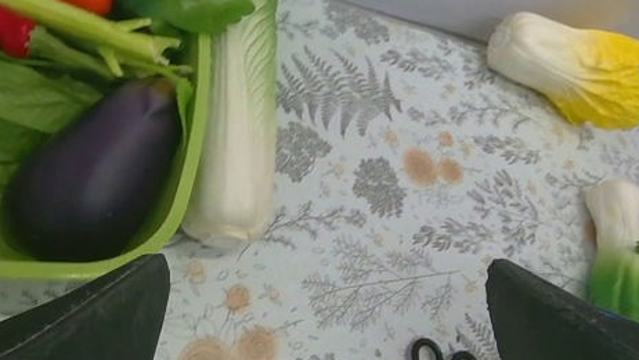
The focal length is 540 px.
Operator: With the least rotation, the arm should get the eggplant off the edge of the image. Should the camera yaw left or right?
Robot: right
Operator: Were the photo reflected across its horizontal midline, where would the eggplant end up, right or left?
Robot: left
